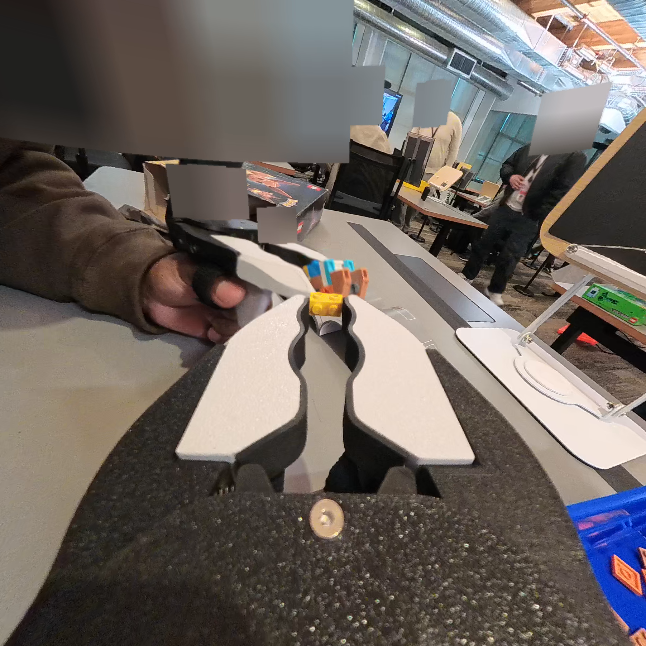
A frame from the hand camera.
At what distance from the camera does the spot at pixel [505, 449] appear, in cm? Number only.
6.6
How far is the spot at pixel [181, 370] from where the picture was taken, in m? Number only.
0.257
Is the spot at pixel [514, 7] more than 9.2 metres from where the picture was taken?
No.
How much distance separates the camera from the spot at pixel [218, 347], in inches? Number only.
3.7
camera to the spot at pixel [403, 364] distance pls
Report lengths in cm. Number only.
8.9
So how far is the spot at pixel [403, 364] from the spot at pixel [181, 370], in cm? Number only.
22.6
